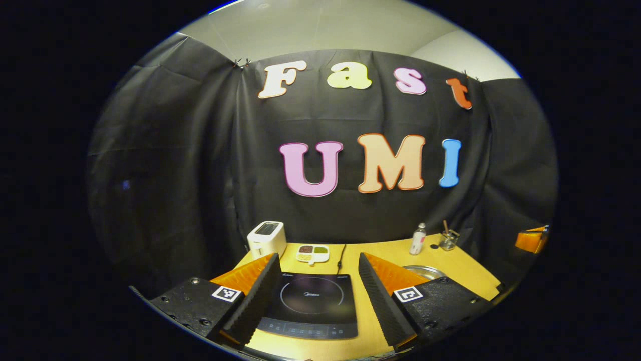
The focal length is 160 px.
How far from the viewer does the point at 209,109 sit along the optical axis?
54.7 cm

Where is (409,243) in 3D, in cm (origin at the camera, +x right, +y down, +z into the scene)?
(48.5, 36.9, 71.6)

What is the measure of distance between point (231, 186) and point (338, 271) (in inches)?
26.84

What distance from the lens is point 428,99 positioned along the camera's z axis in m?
0.598

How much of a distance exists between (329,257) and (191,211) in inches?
24.17

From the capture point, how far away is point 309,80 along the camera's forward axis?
640mm

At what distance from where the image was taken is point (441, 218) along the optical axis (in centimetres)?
68.1

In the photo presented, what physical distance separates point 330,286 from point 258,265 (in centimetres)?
42.7

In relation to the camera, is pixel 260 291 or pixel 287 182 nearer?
pixel 260 291

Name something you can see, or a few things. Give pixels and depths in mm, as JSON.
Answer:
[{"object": "cooktop", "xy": [310, 303], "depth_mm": 324}]

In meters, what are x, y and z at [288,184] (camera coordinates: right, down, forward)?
(-0.145, 0.007, 0.715)

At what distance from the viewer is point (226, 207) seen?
2.299 ft

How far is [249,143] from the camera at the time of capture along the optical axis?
710 millimetres

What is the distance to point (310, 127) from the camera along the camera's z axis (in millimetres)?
673

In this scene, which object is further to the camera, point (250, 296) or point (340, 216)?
point (340, 216)

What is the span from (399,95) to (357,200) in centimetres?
63.7

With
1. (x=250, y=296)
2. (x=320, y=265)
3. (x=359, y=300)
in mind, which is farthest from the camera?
(x=320, y=265)

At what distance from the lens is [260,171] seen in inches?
28.39
